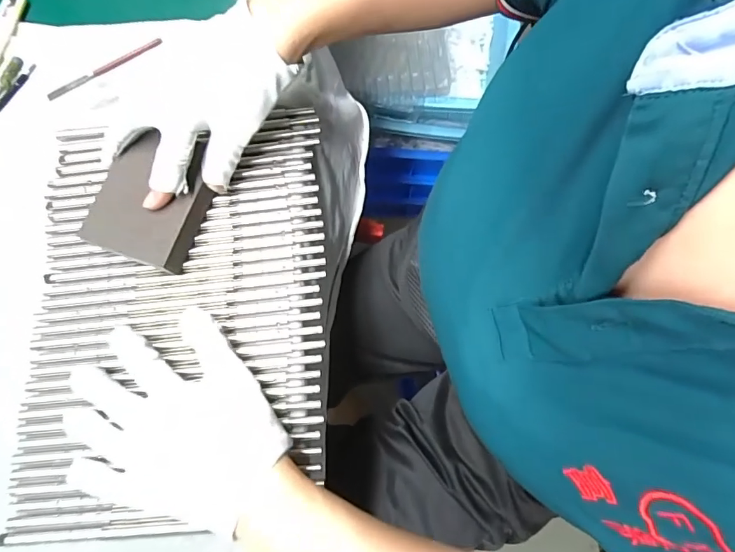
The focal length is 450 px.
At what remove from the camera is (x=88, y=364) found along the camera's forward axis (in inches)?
12.85

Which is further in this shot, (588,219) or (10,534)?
(10,534)

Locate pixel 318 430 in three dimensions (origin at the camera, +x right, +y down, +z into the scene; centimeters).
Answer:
(-3.4, 10.7, 31.4)

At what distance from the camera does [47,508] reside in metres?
0.305

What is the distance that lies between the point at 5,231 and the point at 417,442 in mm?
416

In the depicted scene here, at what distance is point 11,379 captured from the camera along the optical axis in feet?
1.073

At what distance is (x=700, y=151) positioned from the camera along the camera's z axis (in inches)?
5.68

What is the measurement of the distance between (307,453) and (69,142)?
310 millimetres

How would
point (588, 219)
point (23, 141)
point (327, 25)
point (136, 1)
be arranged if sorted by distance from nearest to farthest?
point (588, 219) → point (327, 25) → point (23, 141) → point (136, 1)

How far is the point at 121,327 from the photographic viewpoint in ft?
1.090

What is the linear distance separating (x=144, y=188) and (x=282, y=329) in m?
0.140

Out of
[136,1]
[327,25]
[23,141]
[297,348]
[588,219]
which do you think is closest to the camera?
[588,219]

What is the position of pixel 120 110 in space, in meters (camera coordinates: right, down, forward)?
(-0.203, -0.136, 0.375)

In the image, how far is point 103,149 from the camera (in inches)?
14.49

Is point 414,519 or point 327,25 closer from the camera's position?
point 327,25

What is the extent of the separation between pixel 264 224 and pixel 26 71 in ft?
0.826

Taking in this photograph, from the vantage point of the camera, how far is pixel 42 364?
12.94 inches

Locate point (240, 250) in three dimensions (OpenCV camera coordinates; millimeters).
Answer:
(-97, -20, 345)

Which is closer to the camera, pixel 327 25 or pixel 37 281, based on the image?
pixel 327 25

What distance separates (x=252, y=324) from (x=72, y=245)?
15.4 centimetres

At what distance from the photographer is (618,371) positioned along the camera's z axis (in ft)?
0.588

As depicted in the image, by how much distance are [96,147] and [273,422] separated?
0.266 m

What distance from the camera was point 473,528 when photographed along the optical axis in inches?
18.05
